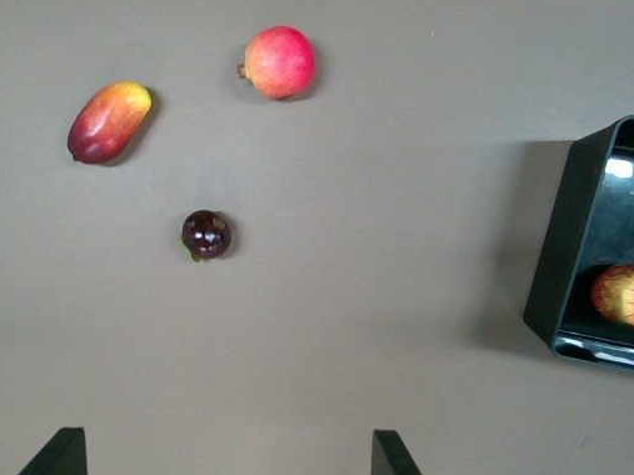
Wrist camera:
Suppose the pinkish-red round fruit at (278,65) slid a tiny bit left within the picture. Would its on-screen distance from the apple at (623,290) grow?
Answer: yes
If a horizontal line swept up the image from its bottom edge, which would it touch first, the pinkish-red round fruit at (278,65) or the apple?
Answer: the apple
If we want the pinkish-red round fruit at (278,65) and the apple less likely to touch, which way should the pinkish-red round fruit at (278,65) be nudged sideways in the picture, left or right?
Answer: left
